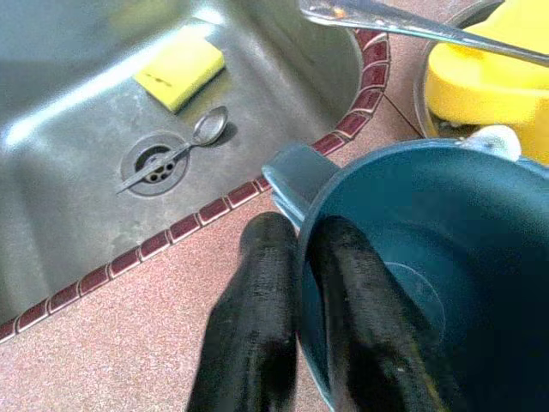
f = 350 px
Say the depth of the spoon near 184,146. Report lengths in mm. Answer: around 417 mm
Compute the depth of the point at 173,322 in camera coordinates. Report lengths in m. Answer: around 0.186 m
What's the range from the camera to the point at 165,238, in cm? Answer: around 20.6 cm
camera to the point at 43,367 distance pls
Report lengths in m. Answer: around 0.186 m
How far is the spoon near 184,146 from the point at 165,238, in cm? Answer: around 23.4 cm
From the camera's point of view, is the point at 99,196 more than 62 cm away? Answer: nope
